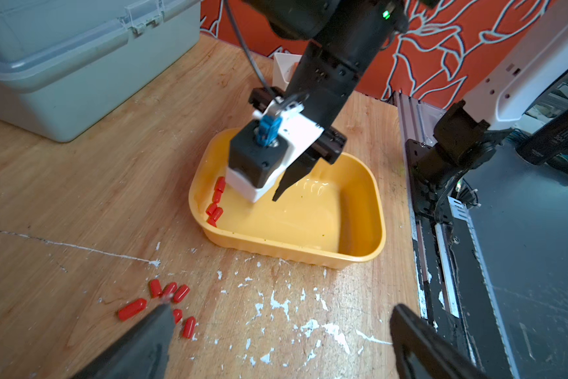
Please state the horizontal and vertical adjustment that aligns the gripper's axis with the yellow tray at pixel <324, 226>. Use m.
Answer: It's 0.071 m to the right and 0.113 m down.
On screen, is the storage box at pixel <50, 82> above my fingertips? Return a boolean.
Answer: True.
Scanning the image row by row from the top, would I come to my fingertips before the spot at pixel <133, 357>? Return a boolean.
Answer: True.
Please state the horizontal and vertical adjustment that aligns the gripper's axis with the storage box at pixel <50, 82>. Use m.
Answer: The alignment correction needed for the storage box at pixel <50, 82> in the tool frame is 0.271 m to the left and 0.077 m up.
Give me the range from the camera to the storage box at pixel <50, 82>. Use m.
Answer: 0.259 m from the camera.
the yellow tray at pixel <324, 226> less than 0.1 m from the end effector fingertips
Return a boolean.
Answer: False
